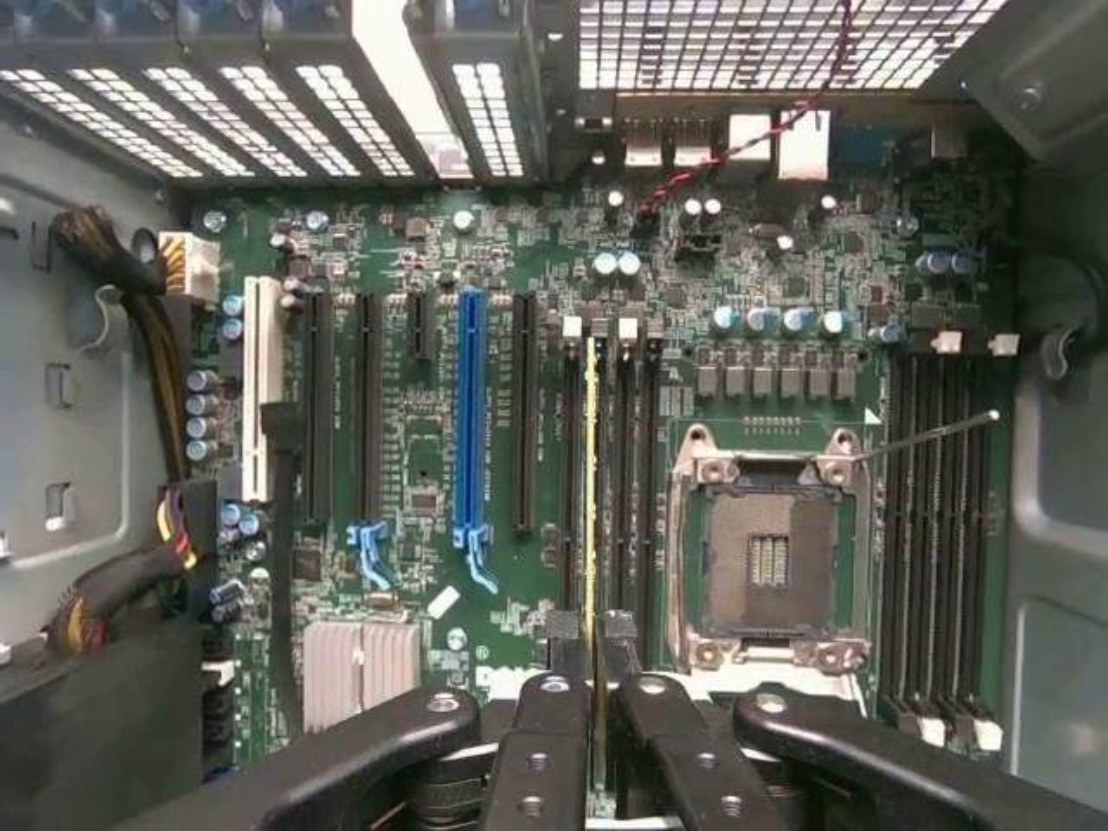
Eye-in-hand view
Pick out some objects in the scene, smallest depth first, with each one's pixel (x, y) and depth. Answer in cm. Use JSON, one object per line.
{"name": "black cable bundle", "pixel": [87, 234], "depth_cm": 20.6}
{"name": "black cable bundle", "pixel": [82, 625], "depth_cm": 20.6}
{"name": "black memory slot", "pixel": [920, 456], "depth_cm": 25.7}
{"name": "black memory slot", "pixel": [979, 440], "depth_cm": 25.8}
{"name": "blue expansion slot", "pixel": [470, 530], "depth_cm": 25.9}
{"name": "white expansion slot", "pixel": [264, 324], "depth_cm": 25.9}
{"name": "black memory slot", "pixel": [525, 307], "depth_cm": 26.0}
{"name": "black expansion slot", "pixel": [419, 305], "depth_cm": 26.2}
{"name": "black memory slot", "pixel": [369, 338], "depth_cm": 26.2}
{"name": "black memory slot", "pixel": [651, 359], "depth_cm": 26.2}
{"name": "green computer motherboard", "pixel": [743, 421], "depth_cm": 26.5}
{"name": "black memory slot", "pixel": [624, 393], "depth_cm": 26.6}
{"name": "black memory slot", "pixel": [601, 426], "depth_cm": 26.6}
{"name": "black memory slot", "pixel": [317, 399], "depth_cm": 26.7}
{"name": "black memory slot", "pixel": [572, 414], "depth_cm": 26.7}

